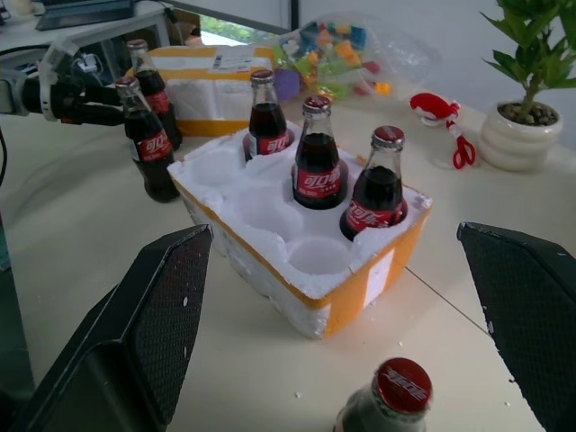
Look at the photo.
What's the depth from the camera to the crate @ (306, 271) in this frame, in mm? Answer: It's roughly 320 mm from the lens.
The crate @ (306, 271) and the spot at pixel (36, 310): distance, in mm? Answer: ~317 mm
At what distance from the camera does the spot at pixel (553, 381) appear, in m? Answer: Its depth is about 0.066 m.
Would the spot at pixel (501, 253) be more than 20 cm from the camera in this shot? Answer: no
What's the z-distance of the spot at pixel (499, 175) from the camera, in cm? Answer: 53.6 cm from the camera.
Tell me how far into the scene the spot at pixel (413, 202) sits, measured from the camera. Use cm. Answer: Close to 34.8 cm.
